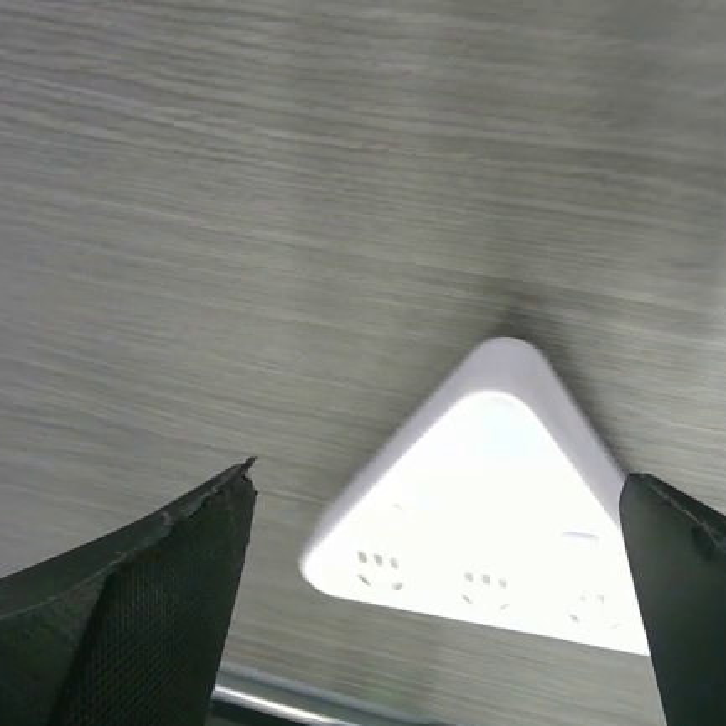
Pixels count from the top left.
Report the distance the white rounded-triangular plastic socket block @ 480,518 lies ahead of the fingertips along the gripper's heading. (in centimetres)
3.2cm.
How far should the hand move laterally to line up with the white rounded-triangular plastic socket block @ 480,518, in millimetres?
It comes to 11mm right.
